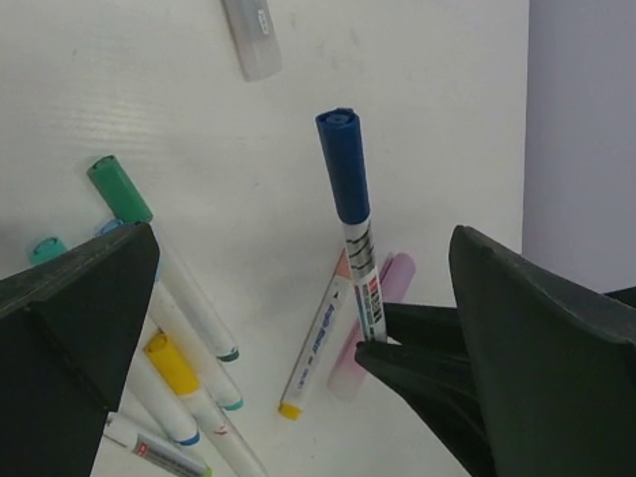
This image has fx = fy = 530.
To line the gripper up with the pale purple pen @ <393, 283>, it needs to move 60 mm right.
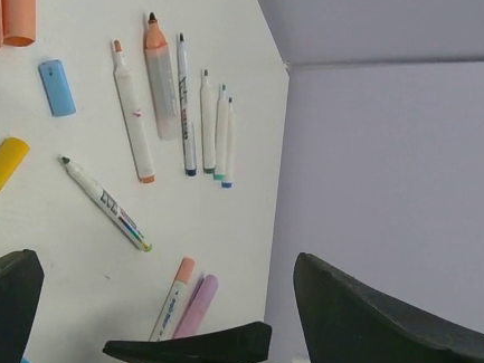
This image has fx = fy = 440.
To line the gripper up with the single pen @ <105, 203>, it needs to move 48 mm left.
